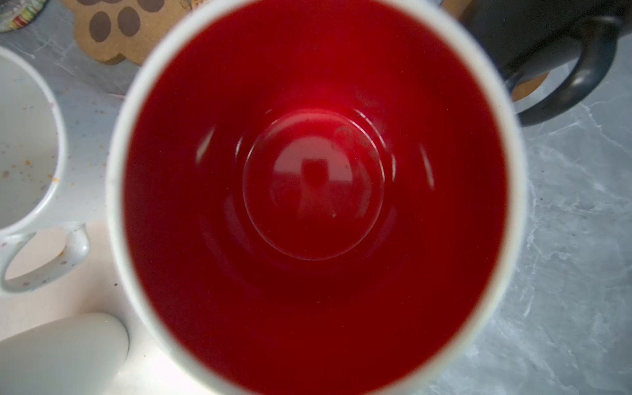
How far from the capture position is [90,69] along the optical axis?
204mm

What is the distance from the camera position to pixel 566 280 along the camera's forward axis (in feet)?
0.673

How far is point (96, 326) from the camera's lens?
0.599 feet

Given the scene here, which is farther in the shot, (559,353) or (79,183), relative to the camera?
(559,353)

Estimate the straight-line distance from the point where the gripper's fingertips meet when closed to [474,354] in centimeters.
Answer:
21.3

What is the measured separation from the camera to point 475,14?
0.170m

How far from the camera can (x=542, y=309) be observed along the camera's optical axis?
0.675ft

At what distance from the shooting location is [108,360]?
0.590 ft

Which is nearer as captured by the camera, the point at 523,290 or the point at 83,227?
the point at 83,227

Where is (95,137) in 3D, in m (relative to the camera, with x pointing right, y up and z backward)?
(-0.117, 0.028, -0.122)

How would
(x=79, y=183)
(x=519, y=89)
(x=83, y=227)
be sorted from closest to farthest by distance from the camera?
(x=79, y=183), (x=83, y=227), (x=519, y=89)

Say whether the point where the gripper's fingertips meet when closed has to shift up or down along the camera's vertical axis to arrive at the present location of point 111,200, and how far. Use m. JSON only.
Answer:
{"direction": "up", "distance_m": 0.049}

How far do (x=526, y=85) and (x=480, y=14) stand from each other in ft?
0.276

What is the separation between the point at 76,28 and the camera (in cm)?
19.7

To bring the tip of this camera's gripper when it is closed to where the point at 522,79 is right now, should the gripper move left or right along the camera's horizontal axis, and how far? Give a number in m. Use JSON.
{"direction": "right", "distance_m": 0.165}

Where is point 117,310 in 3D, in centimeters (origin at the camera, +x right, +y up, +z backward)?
(-17.6, -10.3, -20.4)

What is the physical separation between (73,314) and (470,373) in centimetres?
37.1

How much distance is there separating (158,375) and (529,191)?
378mm

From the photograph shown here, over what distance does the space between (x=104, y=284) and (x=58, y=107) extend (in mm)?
167

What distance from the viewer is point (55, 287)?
0.204 meters

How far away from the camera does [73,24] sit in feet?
0.668

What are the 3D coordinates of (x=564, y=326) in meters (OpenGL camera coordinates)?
(0.237, -0.118, -0.206)

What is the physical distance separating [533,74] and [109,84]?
35.1 centimetres

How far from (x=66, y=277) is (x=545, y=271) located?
441 millimetres

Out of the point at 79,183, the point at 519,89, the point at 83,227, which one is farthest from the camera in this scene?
the point at 519,89

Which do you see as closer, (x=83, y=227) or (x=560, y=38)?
(x=560, y=38)

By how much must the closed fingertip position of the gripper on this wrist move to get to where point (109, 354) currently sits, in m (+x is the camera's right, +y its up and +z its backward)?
(-0.161, -0.075, -0.087)
